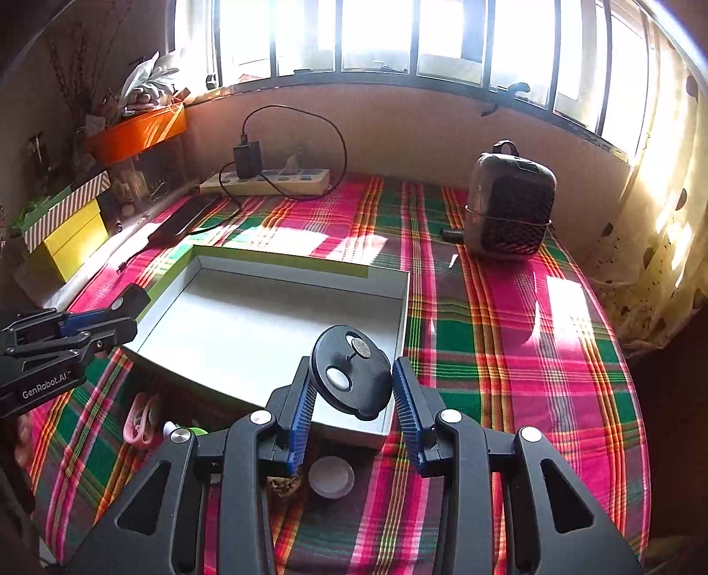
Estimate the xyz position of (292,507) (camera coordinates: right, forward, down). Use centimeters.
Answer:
(-3.8, 13.1, 13.3)

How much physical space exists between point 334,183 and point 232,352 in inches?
14.88

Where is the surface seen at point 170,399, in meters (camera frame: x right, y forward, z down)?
(-0.150, 0.177, 0.085)

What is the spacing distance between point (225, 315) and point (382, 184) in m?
0.379

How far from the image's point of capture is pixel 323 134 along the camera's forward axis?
47.4cm

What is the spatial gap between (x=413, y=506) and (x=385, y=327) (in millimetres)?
149

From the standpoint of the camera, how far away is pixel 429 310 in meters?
0.254

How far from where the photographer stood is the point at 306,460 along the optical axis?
0.155 m

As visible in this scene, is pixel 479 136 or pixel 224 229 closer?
pixel 224 229

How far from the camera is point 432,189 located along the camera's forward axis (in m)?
0.480

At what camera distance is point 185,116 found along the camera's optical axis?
0.433 metres

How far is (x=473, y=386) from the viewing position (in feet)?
0.632

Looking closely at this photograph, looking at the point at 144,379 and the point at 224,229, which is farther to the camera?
the point at 224,229

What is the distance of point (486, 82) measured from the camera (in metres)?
0.337

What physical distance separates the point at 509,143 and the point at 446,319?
0.247 meters

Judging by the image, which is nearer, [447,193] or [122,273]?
[122,273]

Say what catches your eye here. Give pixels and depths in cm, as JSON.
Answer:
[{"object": "white cap", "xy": [331, 477], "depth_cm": 13.5}]

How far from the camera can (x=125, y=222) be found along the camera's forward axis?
41.9 cm
